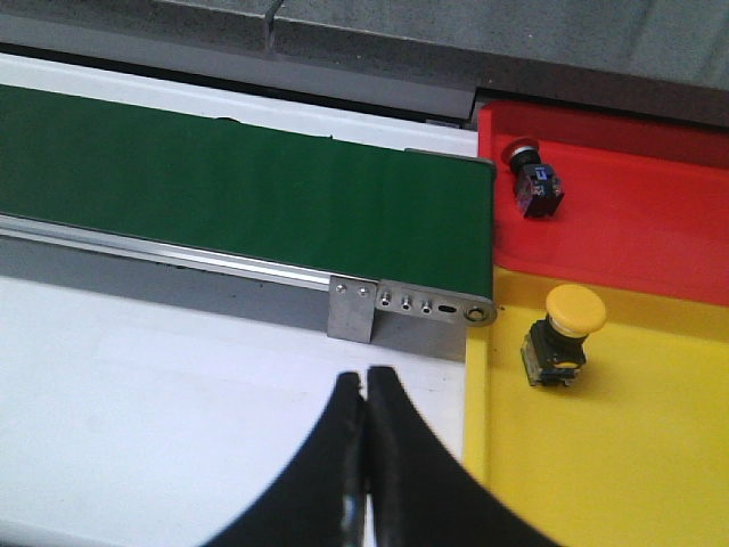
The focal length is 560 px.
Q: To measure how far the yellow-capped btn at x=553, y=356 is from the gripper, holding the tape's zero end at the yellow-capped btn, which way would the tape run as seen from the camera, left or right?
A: left
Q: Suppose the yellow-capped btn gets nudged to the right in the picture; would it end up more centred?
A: no
